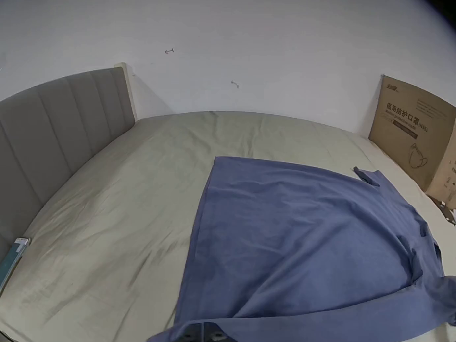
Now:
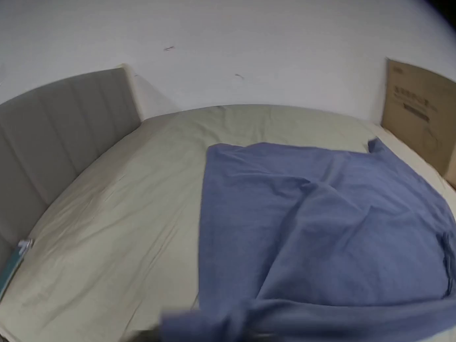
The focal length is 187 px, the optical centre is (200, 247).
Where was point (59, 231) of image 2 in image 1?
[56, 231]
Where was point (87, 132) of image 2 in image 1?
[83, 131]
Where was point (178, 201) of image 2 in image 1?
[169, 210]
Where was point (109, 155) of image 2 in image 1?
[103, 156]
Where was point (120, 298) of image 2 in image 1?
[118, 295]
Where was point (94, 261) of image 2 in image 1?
[93, 262]
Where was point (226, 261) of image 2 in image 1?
[209, 267]
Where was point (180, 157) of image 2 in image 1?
[171, 165]
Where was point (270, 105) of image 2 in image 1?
[261, 113]
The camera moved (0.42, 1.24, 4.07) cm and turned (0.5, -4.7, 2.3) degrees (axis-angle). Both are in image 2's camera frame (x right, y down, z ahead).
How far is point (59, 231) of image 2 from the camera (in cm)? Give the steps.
Match in image 1: (56, 231)
Lens distortion: too large to triangulate
Depth by eye ≈ 31.4 cm
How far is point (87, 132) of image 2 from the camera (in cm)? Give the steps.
Match in image 1: (83, 131)
Lens distortion: too large to triangulate
Depth by eye ≈ 50.9 cm
